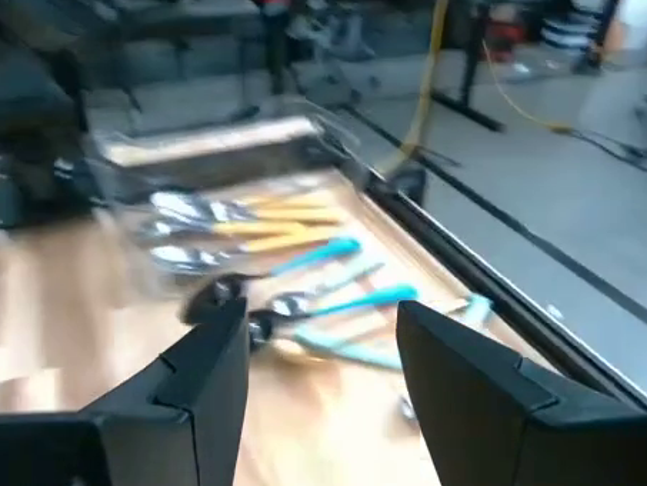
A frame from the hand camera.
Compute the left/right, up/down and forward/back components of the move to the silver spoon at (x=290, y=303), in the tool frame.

It's 1.2 centimeters left, 14.1 centimeters down and 26.1 centimeters forward in the gripper's frame.

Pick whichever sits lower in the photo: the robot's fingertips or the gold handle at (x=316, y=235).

The robot's fingertips are lower in the photo.

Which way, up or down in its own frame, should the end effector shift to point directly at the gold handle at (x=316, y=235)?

In gripper coordinates, pointing straight at the gold handle at (x=316, y=235) requires the gripper to move down.

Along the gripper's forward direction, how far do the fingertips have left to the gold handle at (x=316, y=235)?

About 36.6 centimeters.

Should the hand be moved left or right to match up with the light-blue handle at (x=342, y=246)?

Easy: right.

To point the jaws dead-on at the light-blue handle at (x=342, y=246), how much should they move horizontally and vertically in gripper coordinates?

You'd move 4.0 centimeters right and 12.1 centimeters down.

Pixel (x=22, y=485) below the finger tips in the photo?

Yes.

